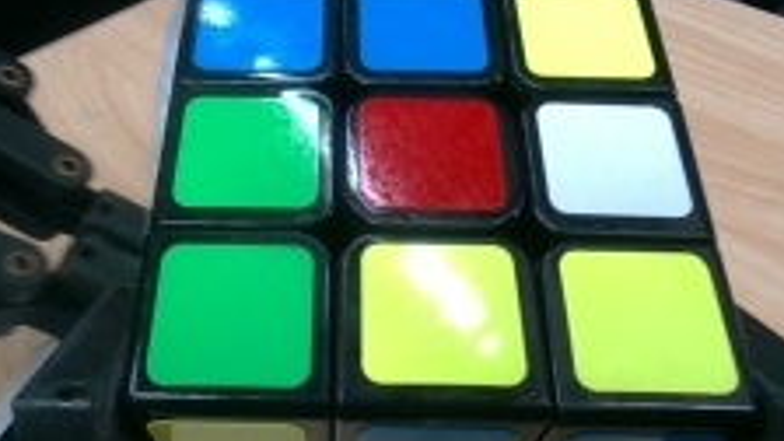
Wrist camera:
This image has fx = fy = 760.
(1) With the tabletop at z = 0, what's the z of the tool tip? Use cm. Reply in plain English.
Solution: I'd estimate 11.2cm.
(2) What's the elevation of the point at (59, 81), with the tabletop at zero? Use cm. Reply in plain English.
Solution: It's 0.0cm up.
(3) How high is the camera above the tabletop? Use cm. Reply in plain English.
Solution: It's 20.0cm up.
